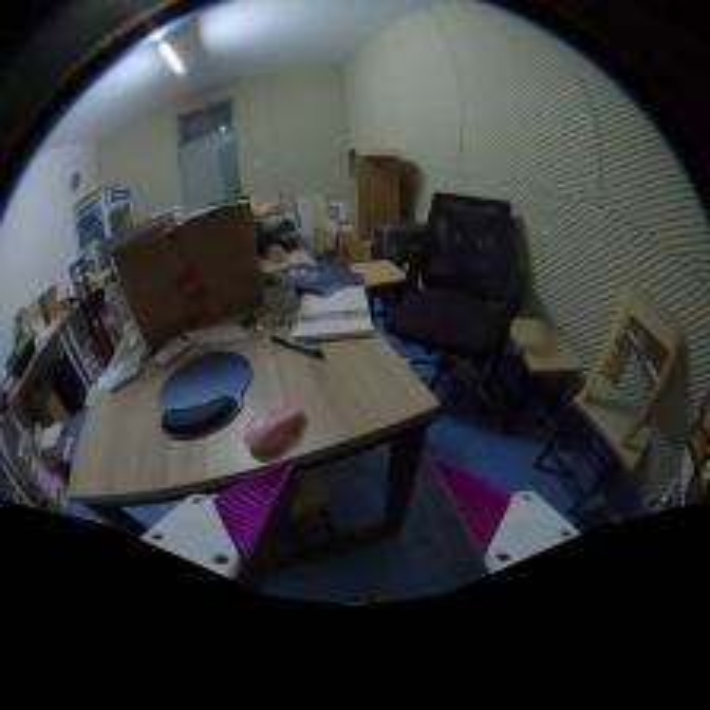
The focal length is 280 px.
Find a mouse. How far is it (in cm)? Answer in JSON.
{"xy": [280, 429], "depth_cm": 39.0}
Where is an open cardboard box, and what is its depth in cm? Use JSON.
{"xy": [185, 271], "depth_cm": 62.5}
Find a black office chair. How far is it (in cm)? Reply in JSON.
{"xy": [464, 267], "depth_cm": 134.6}
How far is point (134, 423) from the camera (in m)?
0.429
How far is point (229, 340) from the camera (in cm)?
64.6
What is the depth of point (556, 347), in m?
1.005
